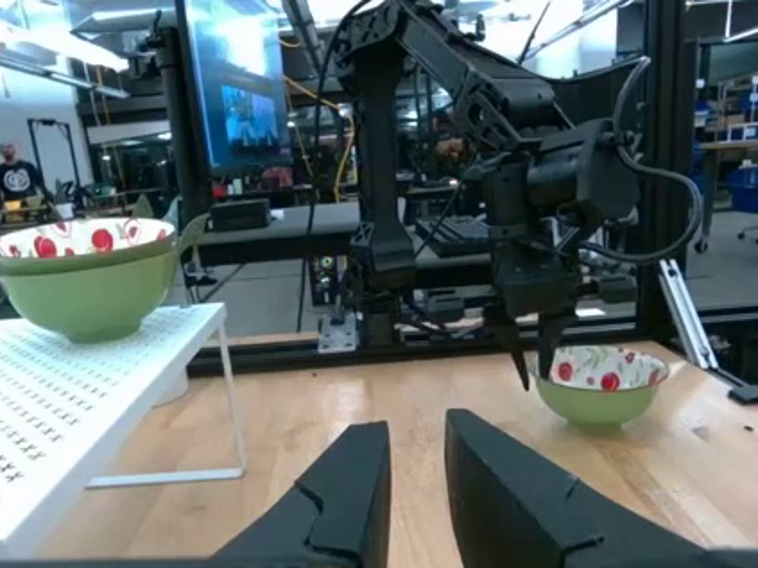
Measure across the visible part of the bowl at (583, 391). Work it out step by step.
Actual span ~ 9.7 cm
Opposite edges: (538, 386), (658, 386)
Span in the image = 658 - 538 = 120 px
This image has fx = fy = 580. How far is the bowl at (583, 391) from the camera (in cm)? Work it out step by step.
Distance = focal length * actual span / span in the image = 580 * 9.7 / 120 = 46.9 cm
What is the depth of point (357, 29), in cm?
63.5
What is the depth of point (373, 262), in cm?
71.1
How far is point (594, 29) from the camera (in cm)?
398.8
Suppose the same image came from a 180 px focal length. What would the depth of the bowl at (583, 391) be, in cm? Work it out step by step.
Distance = focal length * actual span / span in the image = 180 * 9.7 / 120 = 14.5 cm
